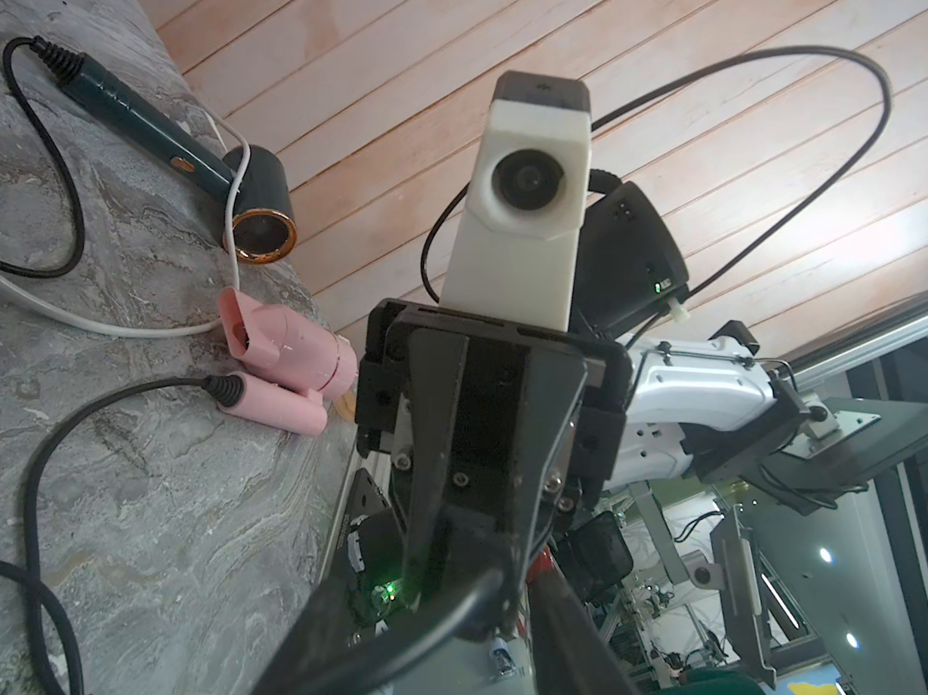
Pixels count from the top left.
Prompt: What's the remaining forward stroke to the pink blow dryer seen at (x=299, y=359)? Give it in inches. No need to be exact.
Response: 13 in.

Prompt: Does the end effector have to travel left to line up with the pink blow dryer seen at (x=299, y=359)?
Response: Yes.

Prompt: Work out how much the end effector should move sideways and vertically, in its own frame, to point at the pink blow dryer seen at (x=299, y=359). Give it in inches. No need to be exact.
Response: Left 5 in and down 6 in.

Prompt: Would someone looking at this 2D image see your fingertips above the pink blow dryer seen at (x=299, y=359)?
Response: No.

